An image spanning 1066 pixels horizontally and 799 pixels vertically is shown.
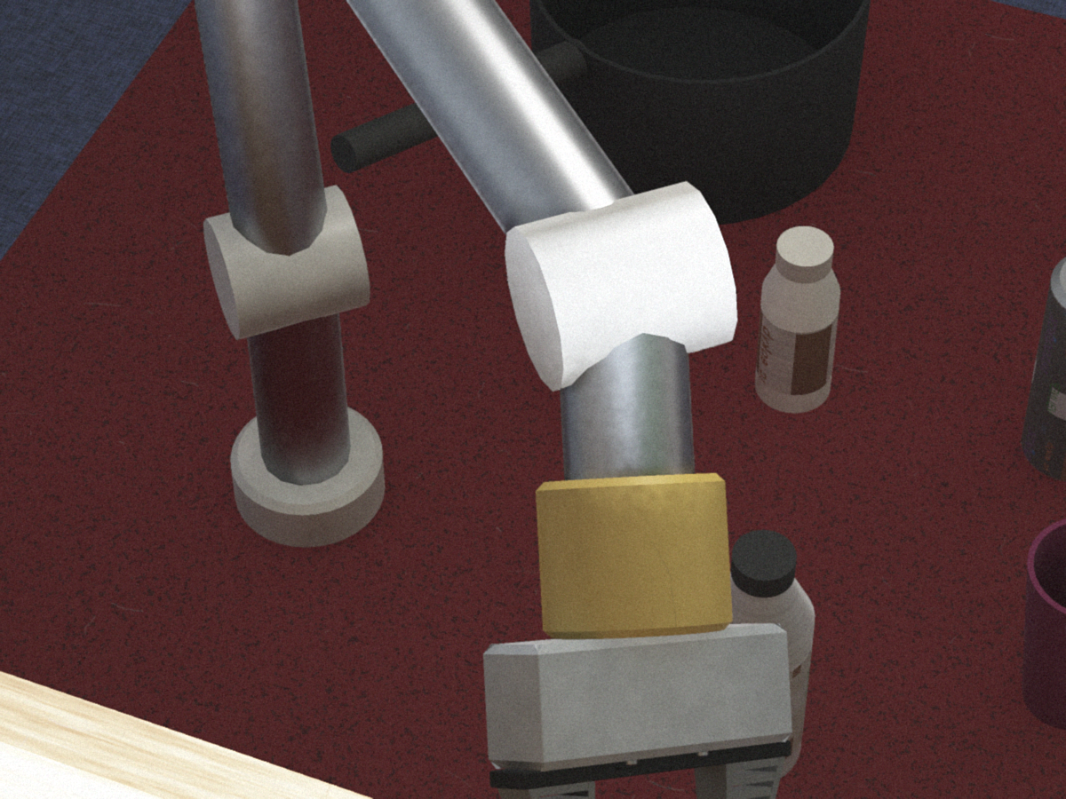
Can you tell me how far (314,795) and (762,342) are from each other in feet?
2.782

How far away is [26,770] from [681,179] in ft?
3.106

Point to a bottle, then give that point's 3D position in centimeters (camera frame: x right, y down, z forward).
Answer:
[798, 323], at (14.2, -4.1, 152.3)

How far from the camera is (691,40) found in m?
1.777

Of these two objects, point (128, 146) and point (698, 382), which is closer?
point (698, 382)

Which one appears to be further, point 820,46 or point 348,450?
point 820,46

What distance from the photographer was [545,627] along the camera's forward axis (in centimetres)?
102.6

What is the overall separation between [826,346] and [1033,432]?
0.120 m

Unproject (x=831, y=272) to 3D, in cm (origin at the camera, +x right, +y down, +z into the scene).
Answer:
(15.9, -6.8, 152.0)

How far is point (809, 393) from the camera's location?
5.142 ft

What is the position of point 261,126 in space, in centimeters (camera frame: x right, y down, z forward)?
(-12.7, -12.8, 133.1)

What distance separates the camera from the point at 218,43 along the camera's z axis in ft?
4.290

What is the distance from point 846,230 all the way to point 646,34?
20.4cm

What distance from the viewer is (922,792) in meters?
1.412

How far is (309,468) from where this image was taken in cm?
149.1

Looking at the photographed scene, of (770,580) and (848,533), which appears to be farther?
(848,533)

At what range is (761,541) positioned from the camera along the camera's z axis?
132.4cm

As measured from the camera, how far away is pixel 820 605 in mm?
1489
